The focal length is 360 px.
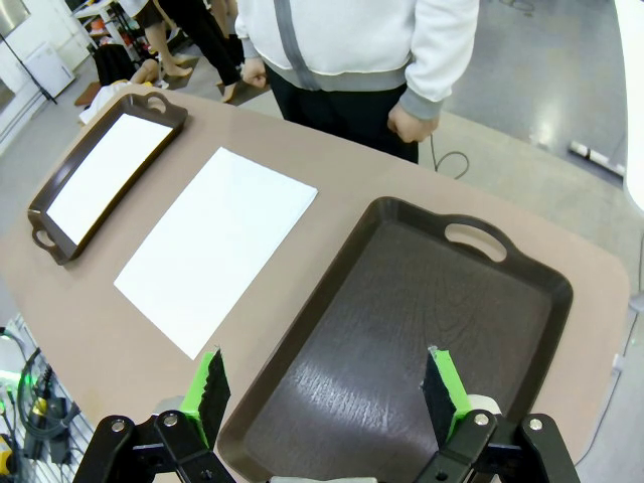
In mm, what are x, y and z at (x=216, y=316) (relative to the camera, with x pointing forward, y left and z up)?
(469, 144, -89)

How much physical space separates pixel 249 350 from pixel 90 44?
365.2cm

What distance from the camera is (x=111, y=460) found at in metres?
0.07

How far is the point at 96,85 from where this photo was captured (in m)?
2.69

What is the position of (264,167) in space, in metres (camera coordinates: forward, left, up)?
(0.569, 0.096, 0.134)

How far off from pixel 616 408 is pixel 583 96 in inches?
69.97

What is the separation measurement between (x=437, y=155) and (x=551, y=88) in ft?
3.31

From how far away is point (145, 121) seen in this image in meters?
0.70

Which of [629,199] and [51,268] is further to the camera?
[51,268]

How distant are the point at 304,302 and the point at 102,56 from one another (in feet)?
9.48

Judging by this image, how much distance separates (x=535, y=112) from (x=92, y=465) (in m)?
2.17

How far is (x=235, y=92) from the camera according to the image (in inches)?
81.98

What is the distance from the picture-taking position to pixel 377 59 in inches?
21.19

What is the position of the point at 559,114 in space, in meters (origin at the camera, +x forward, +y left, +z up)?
(1.625, -1.331, 0.768)

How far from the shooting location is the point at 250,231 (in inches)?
20.42

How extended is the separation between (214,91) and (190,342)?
2.13 m

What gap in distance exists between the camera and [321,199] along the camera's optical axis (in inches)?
20.49

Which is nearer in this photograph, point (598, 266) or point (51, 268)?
point (598, 266)

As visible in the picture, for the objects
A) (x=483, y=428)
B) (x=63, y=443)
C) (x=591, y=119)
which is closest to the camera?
(x=483, y=428)

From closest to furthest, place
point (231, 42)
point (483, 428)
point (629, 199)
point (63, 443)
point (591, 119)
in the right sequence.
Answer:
point (483, 428), point (629, 199), point (63, 443), point (591, 119), point (231, 42)

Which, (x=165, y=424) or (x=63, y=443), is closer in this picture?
(x=165, y=424)

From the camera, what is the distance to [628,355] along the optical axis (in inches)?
39.92

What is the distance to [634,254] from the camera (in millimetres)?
1202
